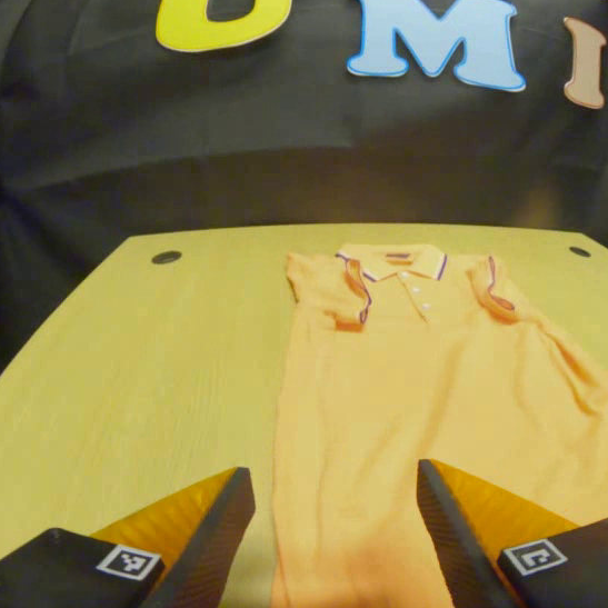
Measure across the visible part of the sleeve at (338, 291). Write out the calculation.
Real span ≈ 10.9 cm
Edges: (293, 287), (370, 295)
Span in the image = √((370 - 293)² + (295 - 287)²) = 77 px
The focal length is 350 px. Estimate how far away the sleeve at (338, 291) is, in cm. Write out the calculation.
Distance = focal length × real span / span in the image = 350 × 10.9 / 77 = 49.5 cm
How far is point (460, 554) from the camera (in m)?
0.08
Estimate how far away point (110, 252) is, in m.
0.76
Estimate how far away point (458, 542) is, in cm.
8.4
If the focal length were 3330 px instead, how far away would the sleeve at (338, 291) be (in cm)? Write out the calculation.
Distance = focal length × real span / span in the image = 3330 × 10.9 / 77 = 471.4 cm
